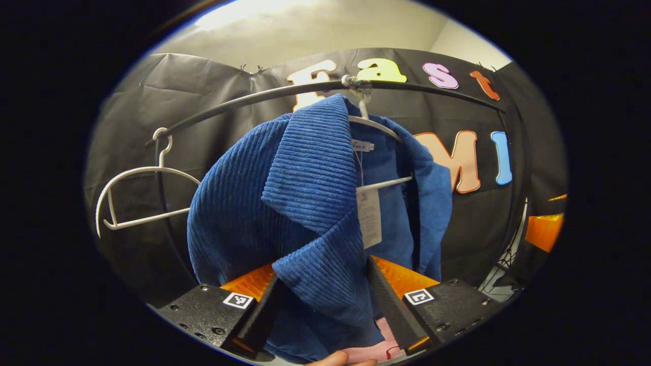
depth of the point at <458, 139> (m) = 0.479
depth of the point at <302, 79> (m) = 0.621
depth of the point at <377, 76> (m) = 0.537
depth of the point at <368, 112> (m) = 0.563
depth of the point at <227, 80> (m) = 0.530
